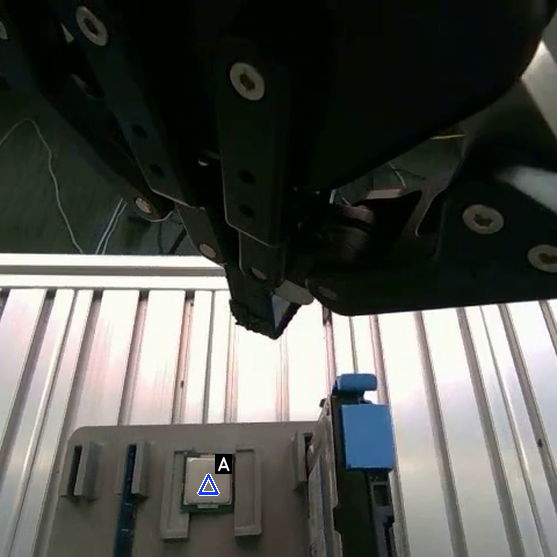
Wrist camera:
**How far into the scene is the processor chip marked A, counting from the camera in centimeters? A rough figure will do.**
Approx. 31 centimeters

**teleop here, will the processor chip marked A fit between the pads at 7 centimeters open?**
Yes

